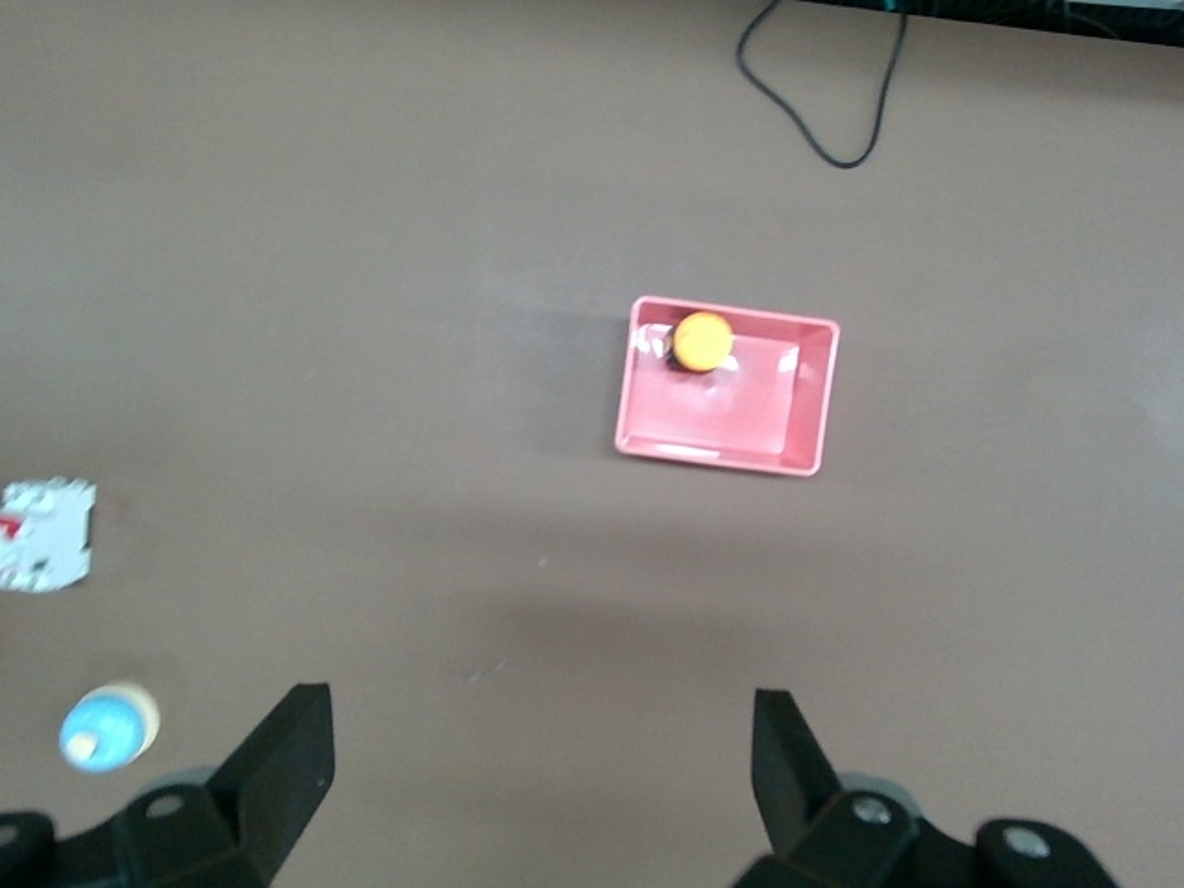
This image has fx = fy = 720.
> Is the button @ [702, 343] narrow enough to go between the gripper's fingers at their full opening of 0.02 metres?
(A) Yes (B) No
(B)
> What is the camera-frame offset (left/right, up/down, forward/back) of the bin @ [768, 398] relative to the button @ [702, 343]?
(A) right: 0.064 metres, up: 0.033 metres, forward: 0.079 metres (B) left: 0.064 metres, up: 0.033 metres, forward: 0.079 metres (C) right: 0.064 metres, down: 0.033 metres, forward: 0.079 metres (D) left: 0.064 metres, down: 0.033 metres, forward: 0.079 metres
(C)
